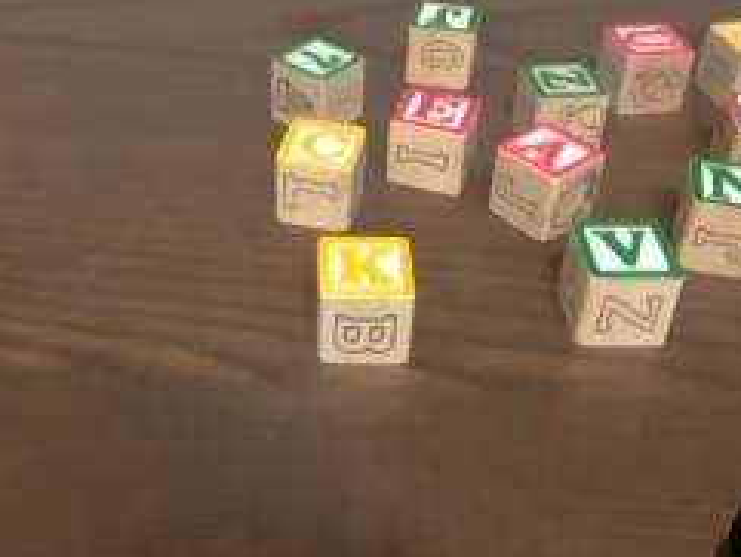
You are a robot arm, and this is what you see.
Input: narrower than 1 cm, the wooden block located at (x=364, y=266)?
Output: no
Input: Find the distance between the green-faced cube located at (x=318, y=69) and the camera. Reply in plain English.
Output: Somewhere near 42.6 cm.
Input: From the image, estimate how long the wooden block located at (x=364, y=266) really is. Reply in plain English.
Output: It measures roughly 4.1 cm.
